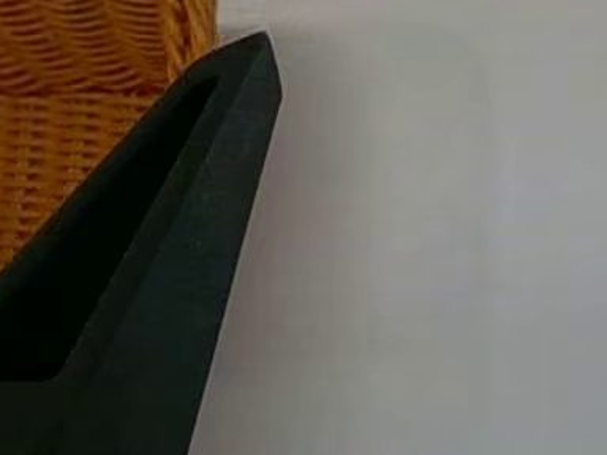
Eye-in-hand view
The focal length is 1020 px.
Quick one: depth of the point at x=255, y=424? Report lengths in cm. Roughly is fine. ~44 cm
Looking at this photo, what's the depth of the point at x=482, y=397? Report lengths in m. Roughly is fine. ~0.41 m
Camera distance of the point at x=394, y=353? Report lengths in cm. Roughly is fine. ~43 cm
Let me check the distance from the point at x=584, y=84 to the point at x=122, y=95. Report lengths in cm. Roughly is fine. ~19 cm
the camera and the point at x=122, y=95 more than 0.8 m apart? no
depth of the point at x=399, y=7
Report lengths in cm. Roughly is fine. ~45 cm
